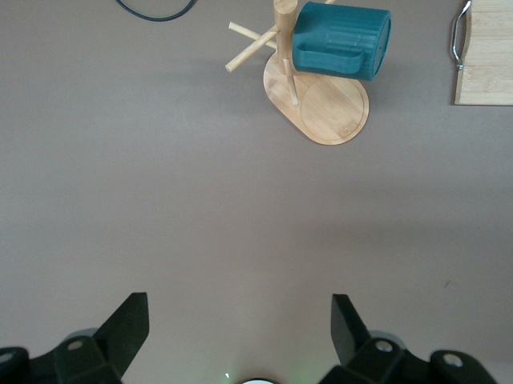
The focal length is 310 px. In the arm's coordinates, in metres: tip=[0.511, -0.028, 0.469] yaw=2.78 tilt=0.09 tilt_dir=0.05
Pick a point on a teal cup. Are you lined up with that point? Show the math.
Teal cup: at (339, 40)
Going straight down, the gripper lands at: (272, 197)
Gap right in the picture ≈ 0.087 m
Gap up in the picture ≈ 0.211 m
Picture right, in the arm's axes = (cos(yaw), sin(yaw)) = (cos(2.78), sin(2.78)) = (-0.935, 0.354)
Picture up, in the arm's axes = (-sin(yaw), cos(yaw)) = (-0.354, -0.935)
Move = gap right · picture right + gap up · picture up = 0.087 · (-0.935, 0.354) + 0.211 · (-0.354, -0.935) = (-0.156, -0.166) m
Goal = tip + move = (0.511, -0.028) + (-0.156, -0.166) = (0.355, -0.194) m
Length of the move = √((-0.156)² + (-0.166)²) = 0.228 m
Lined up (within 0.02 m)? 0.228 ≥ 0.02, so no
